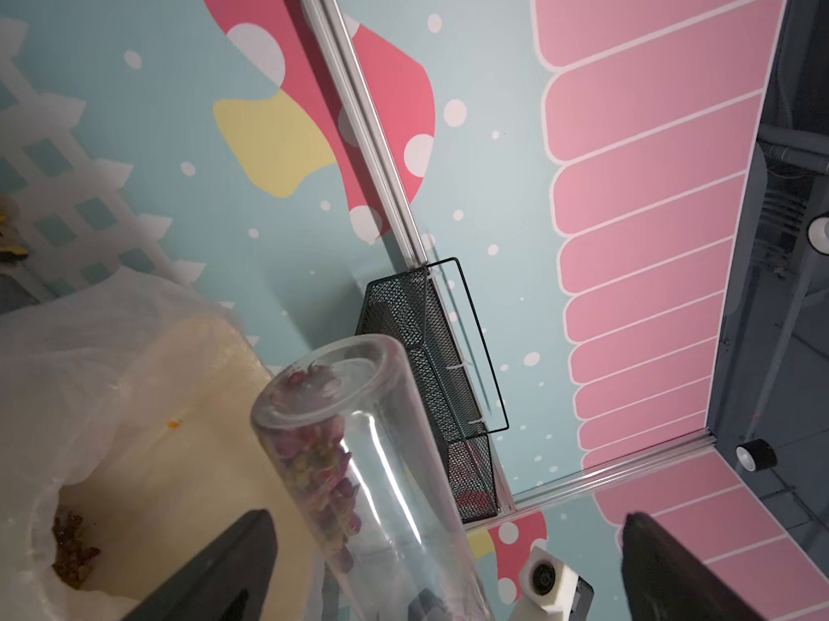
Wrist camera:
Which way is the thin plastic liner at x=27, y=395 from the gripper, left or right?
left
If the end effector travels 130 mm straight along where it's pointed, does it stop short of the thin plastic liner at x=27, y=395?
no
